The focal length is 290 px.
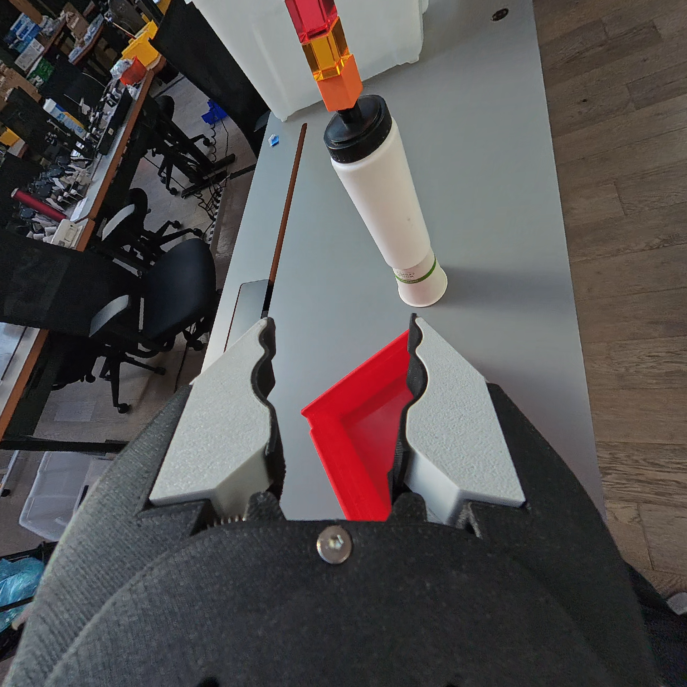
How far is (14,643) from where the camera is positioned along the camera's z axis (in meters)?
1.18

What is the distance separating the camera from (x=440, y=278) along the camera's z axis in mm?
483

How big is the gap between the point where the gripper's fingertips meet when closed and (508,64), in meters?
0.82

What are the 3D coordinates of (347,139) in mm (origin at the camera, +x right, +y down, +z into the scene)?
(4, -188, 266)

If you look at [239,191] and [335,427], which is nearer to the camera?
[335,427]

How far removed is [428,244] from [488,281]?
0.480 feet

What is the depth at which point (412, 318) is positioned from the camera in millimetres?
135

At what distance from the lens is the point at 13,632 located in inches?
47.35

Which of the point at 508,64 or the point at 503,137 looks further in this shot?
the point at 508,64

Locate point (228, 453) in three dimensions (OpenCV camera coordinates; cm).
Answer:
(-2.8, 2.7, 7.0)

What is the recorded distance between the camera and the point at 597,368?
984mm

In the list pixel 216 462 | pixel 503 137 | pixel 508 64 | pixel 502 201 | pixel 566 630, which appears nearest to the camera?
pixel 566 630

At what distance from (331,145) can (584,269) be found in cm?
124.4

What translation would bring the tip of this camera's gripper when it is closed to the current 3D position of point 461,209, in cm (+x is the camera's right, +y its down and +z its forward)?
(22.5, -24.0, 39.7)

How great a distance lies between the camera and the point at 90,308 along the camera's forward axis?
50.38 inches

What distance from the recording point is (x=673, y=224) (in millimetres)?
1022

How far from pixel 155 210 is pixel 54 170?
52.85 inches

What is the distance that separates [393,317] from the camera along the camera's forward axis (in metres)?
0.54

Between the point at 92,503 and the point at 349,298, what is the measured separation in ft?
1.82

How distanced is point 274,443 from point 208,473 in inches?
0.62

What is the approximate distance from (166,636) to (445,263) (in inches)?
22.13

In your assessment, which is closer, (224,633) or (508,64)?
(224,633)

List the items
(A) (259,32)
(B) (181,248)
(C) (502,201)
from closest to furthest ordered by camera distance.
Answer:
(C) (502,201)
(A) (259,32)
(B) (181,248)

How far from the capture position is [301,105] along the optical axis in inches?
34.39

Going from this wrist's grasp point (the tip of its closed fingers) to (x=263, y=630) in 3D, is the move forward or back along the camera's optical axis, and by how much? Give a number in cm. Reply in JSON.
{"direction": "back", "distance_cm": 11.2}

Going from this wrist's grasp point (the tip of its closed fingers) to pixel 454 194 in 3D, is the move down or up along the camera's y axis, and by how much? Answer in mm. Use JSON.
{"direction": "up", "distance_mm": 279}

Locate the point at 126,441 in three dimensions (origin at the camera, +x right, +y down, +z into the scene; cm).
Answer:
(-146.9, 66.1, 194.8)
